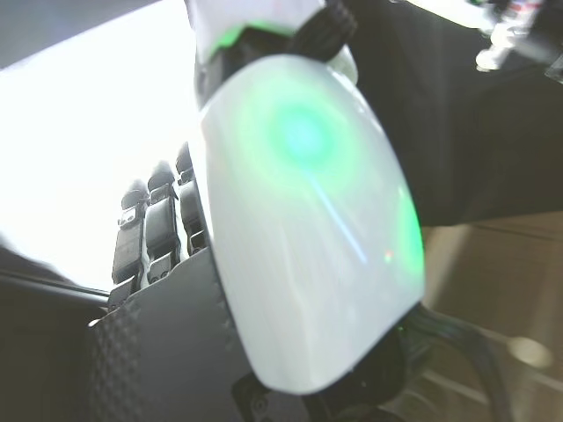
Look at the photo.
distance from camera to point 477,105 (feet): 2
closer: point 520,352 or point 460,295: point 520,352
point 487,296 range from camera (feet): 6
measured depth of point 529,369 (feet): 5
point 548,322 camera depth (feet): 5
